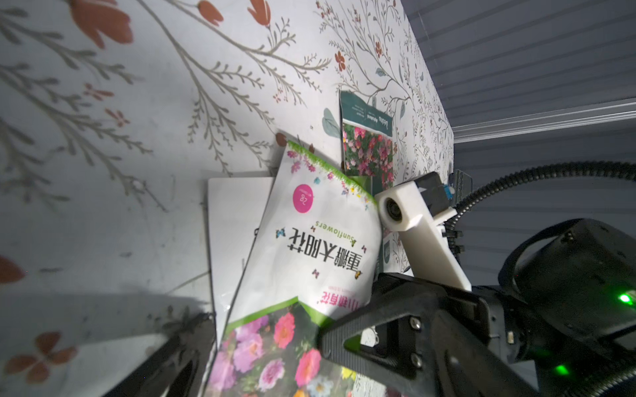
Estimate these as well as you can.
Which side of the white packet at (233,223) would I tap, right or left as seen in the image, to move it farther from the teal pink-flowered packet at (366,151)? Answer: right
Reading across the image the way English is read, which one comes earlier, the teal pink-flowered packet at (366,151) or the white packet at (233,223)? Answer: the white packet
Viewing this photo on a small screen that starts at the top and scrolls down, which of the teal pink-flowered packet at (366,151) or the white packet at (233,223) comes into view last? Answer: the white packet
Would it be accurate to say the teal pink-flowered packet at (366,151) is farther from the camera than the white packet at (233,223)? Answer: yes
